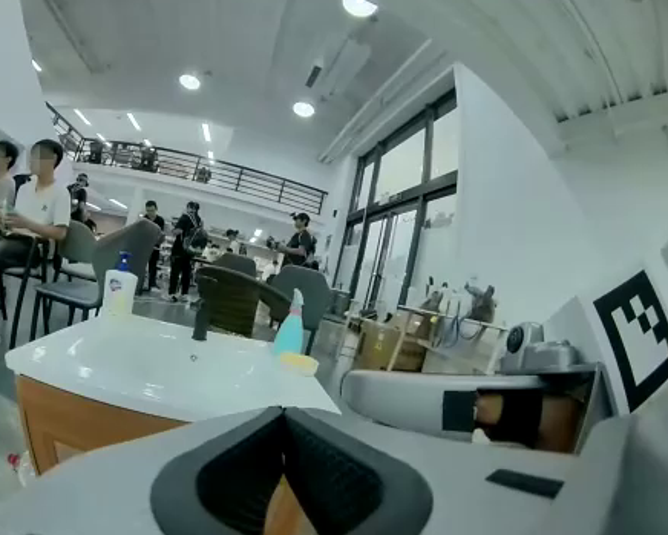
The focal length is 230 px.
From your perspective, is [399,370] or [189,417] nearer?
[189,417]

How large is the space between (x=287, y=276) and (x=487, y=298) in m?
1.356

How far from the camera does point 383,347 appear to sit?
229.1 cm

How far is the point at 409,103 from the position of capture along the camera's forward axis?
13.151 ft

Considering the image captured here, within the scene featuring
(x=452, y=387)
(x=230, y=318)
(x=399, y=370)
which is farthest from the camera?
(x=399, y=370)

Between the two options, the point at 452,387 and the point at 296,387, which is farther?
the point at 296,387

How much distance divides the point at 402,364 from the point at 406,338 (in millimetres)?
285

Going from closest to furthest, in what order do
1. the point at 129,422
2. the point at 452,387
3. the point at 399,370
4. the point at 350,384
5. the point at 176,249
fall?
the point at 452,387, the point at 350,384, the point at 129,422, the point at 399,370, the point at 176,249

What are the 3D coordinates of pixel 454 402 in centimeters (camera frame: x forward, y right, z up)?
(9.8, 6.0, -6.2)

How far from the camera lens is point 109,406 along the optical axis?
19.9 cm

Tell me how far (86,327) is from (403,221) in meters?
4.347

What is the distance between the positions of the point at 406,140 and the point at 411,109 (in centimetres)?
61.2

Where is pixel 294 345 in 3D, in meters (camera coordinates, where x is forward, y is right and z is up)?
(0.622, -0.106, -0.221)

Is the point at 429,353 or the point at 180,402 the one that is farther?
the point at 429,353

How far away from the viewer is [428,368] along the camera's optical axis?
2328 millimetres

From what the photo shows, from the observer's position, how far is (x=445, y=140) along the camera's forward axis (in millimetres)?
3625

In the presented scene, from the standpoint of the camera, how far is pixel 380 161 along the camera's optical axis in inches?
209.33

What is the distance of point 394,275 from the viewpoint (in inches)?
157.56

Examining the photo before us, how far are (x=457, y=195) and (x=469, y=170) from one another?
33.6cm

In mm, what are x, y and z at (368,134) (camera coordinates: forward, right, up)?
(5103, 870, 3038)

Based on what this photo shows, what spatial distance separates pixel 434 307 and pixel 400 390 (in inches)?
77.26

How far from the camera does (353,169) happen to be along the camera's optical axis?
234.50 inches

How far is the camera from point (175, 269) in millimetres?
2867
